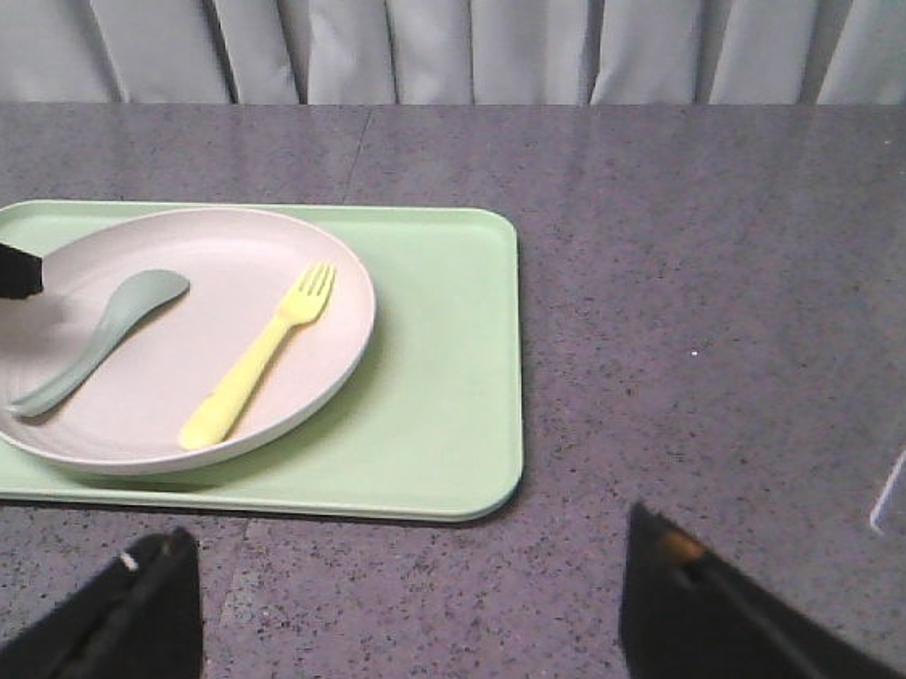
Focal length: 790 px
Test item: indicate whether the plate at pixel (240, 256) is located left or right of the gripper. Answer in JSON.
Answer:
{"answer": "left"}
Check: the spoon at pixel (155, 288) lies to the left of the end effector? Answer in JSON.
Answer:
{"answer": true}
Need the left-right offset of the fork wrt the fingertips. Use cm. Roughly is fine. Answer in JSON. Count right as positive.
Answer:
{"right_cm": -6}
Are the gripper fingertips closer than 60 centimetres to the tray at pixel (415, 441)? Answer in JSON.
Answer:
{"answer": true}
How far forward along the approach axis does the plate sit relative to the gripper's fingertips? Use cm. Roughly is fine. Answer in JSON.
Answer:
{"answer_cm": 42}
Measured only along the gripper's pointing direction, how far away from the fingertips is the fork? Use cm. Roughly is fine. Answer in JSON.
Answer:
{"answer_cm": 37}
